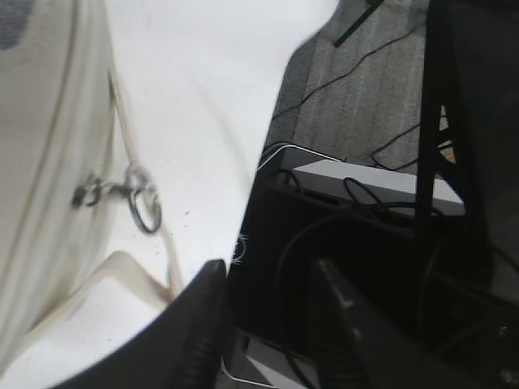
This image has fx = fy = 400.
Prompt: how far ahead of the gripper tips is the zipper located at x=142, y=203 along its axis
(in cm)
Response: 12.3 centimetres

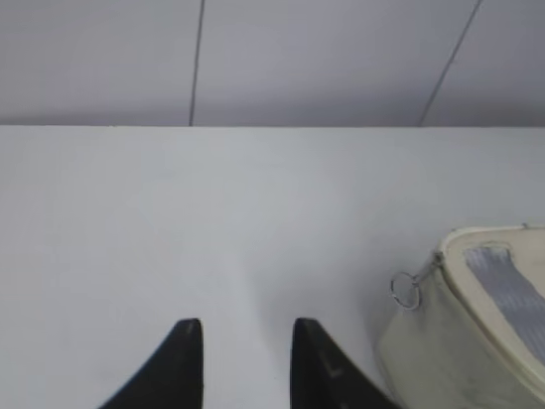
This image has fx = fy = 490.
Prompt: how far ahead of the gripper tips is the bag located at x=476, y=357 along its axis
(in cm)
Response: 16.3 centimetres

